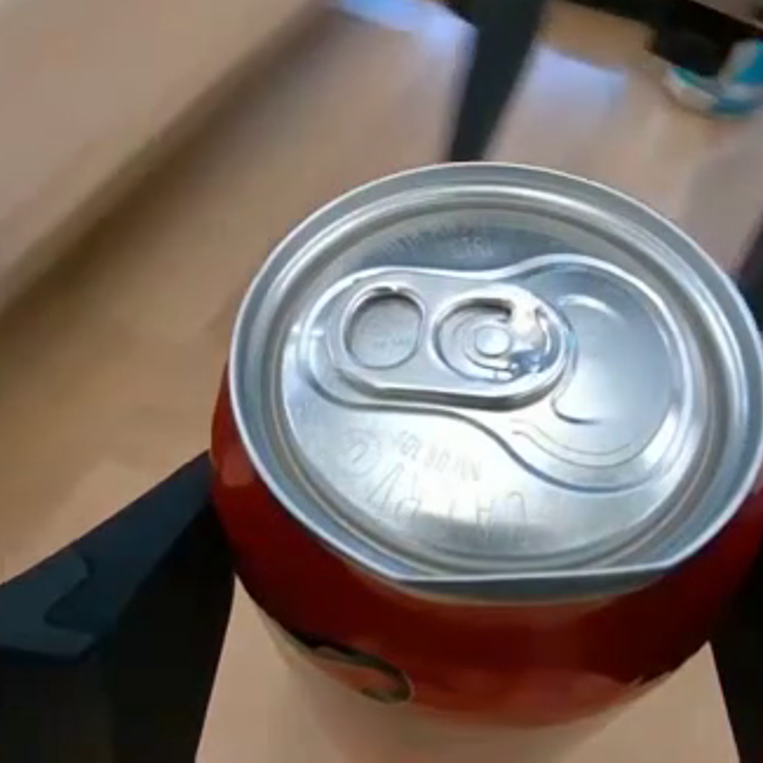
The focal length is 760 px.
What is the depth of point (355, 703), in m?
0.084
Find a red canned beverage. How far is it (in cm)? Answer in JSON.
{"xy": [491, 426], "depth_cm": 7.3}
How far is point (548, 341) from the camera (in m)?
0.077
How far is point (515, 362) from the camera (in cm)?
7.6
